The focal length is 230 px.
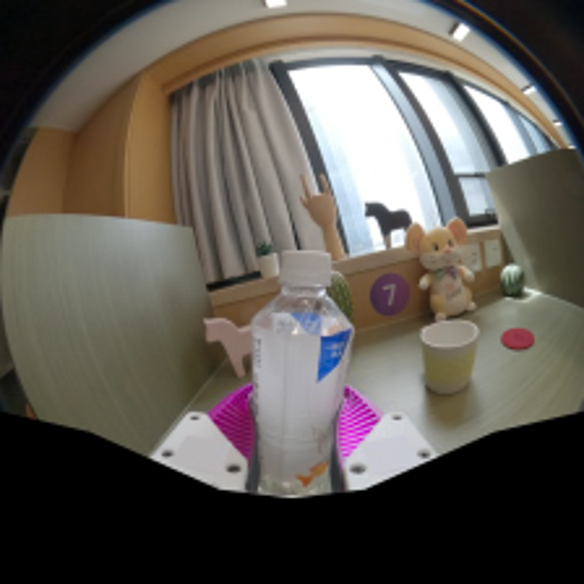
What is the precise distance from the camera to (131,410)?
0.25m

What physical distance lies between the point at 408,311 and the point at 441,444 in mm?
459

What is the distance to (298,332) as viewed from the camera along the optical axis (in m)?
0.09

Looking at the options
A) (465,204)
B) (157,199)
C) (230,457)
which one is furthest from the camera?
(465,204)

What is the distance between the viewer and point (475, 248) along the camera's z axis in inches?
20.58

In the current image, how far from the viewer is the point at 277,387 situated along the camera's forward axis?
9.8cm

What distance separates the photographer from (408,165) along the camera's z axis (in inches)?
42.92

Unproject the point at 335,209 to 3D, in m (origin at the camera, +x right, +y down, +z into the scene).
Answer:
(0.130, -0.250, 0.664)

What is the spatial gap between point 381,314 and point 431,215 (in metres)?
0.95

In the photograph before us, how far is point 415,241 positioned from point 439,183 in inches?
35.76

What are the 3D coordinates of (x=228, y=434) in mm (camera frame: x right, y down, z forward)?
(-29, 64, 84)

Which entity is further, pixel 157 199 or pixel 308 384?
pixel 157 199

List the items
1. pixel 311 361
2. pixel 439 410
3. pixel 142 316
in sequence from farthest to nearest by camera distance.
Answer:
1. pixel 142 316
2. pixel 439 410
3. pixel 311 361

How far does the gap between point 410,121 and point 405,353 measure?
1.43 meters

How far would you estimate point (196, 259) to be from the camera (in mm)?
611

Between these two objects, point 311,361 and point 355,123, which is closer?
point 311,361

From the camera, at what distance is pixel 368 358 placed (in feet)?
1.46

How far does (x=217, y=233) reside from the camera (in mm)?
831

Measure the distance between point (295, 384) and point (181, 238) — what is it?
0.56m

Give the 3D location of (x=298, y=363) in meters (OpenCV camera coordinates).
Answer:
(0.002, 0.031, 0.094)

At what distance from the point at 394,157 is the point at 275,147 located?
745 mm

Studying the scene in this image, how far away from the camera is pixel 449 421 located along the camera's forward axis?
20.0cm

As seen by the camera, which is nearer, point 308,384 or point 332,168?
point 308,384
